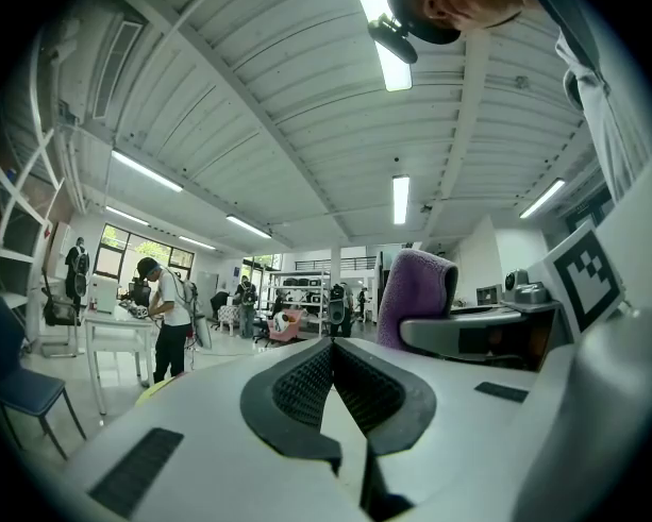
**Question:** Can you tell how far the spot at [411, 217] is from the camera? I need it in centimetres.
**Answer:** It's roughly 339.8 cm from the lens.

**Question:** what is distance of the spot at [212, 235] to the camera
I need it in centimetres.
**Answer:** I'd say 443.4 cm.

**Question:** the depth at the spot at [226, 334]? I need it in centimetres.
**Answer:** It's roughly 390.9 cm from the lens.

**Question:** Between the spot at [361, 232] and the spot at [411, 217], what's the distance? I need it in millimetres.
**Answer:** About 1395 mm.

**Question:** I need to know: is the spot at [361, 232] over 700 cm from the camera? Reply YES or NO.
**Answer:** NO.

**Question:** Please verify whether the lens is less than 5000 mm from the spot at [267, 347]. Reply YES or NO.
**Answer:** YES.

